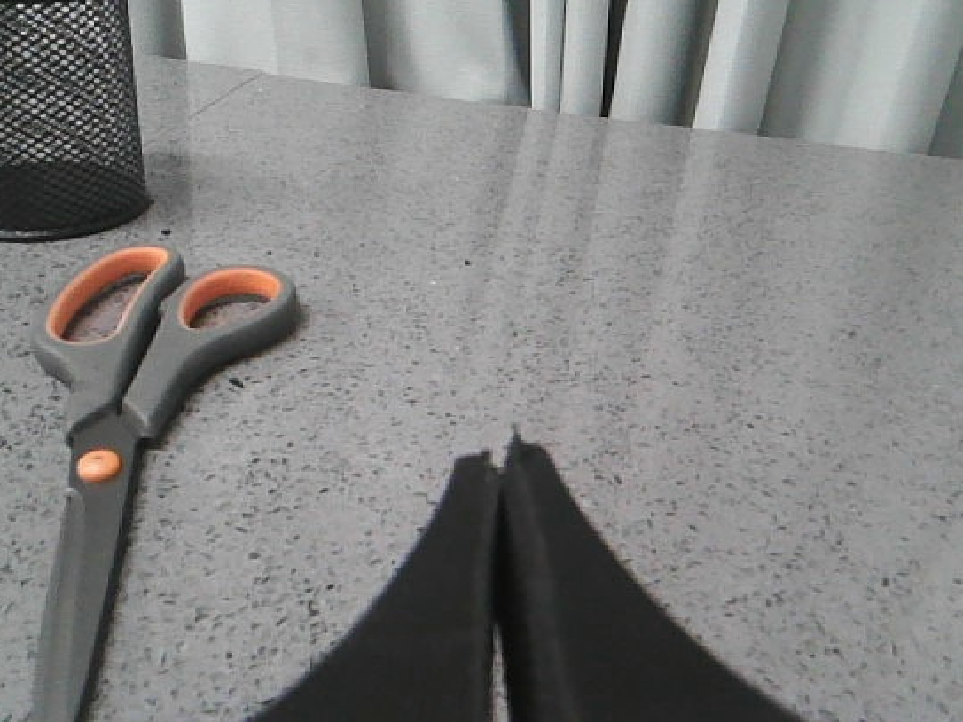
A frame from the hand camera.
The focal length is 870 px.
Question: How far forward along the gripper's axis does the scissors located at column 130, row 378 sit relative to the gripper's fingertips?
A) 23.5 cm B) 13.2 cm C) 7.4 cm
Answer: B

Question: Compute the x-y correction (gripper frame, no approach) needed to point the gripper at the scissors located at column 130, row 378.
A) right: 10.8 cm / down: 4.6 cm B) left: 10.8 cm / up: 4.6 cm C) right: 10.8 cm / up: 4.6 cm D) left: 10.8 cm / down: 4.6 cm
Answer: D

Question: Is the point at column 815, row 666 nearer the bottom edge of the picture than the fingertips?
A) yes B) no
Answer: A

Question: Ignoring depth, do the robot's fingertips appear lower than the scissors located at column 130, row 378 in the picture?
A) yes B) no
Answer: A

